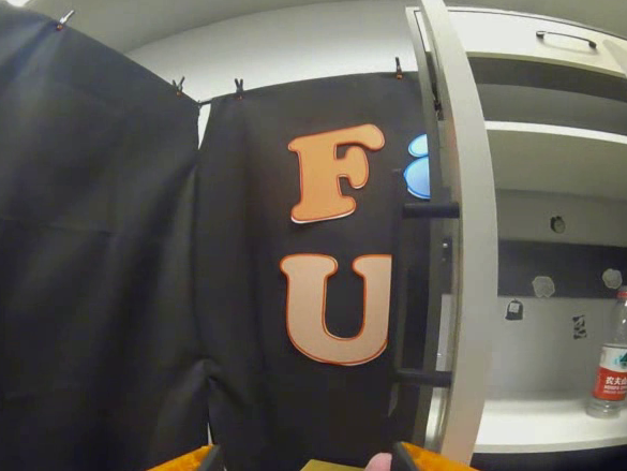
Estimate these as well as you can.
Question: Out of the cabinet near [570, 426] and the spot at pixel [406, 418], which is closer in?
(a) the cabinet near [570, 426] (b) the spot at pixel [406, 418]
Answer: (a) the cabinet near [570, 426]

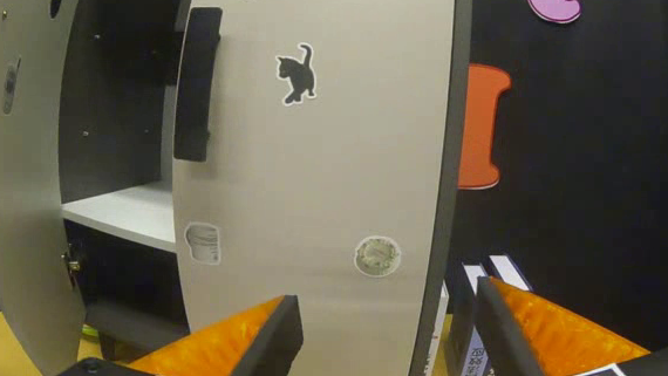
Question: Out of the small box near [475, 360] and the spot at pixel [267, 204], which is closer in?
(a) the small box near [475, 360] (b) the spot at pixel [267, 204]
Answer: (b) the spot at pixel [267, 204]

